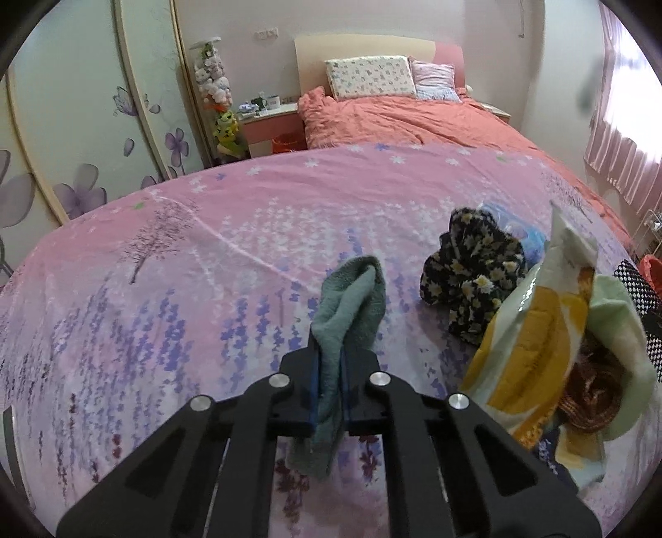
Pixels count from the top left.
Question: How far do you reckon the grey-green towel cloth at [352, 298] is from the black floral cloth at [476, 265]?
Answer: about 71 mm

Question: Any idea how far the pink flowered sheet at [166, 269] is from the yellow-and-white snack bag at [538, 331]?
Answer: about 269 mm

Question: From the camera, how far is the grey-green towel cloth at [352, 298]?
Answer: about 116 mm

